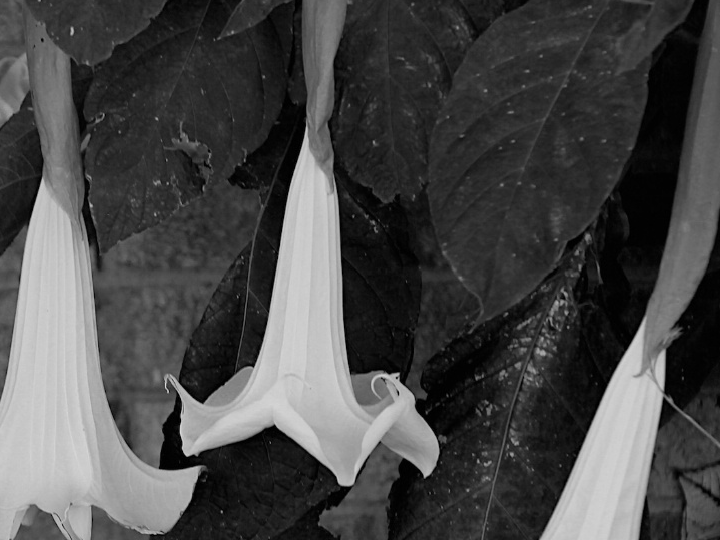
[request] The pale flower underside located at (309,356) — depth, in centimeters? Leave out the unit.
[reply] 69.0
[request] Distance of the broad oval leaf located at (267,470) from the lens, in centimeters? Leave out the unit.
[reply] 73.9
